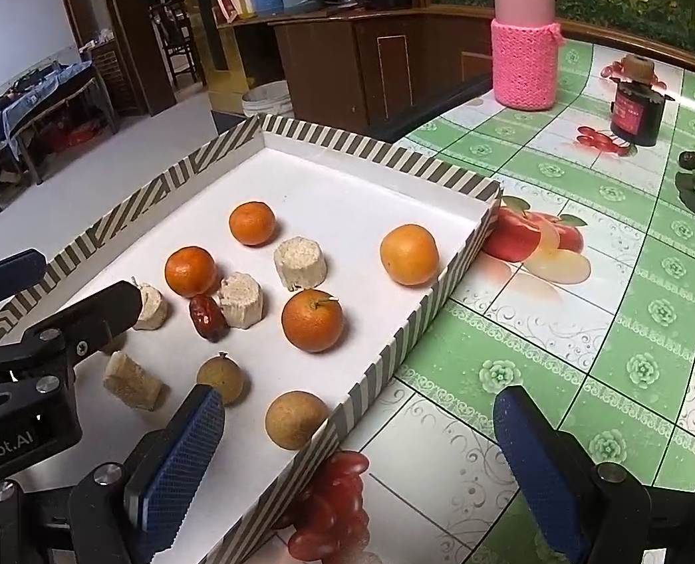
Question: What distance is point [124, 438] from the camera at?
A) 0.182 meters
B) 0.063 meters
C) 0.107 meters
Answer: A

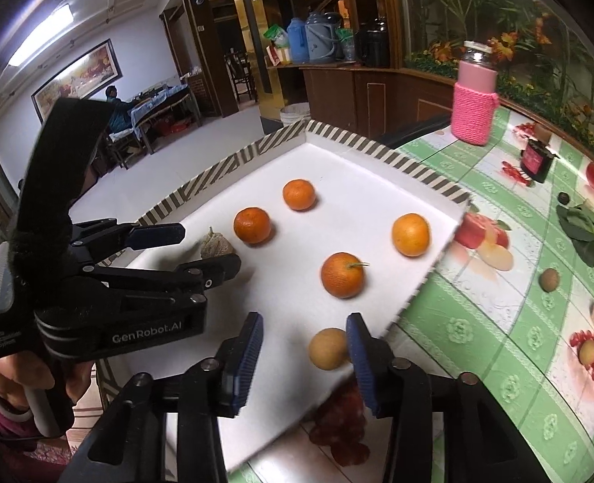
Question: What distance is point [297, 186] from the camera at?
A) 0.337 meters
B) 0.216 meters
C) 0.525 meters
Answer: B

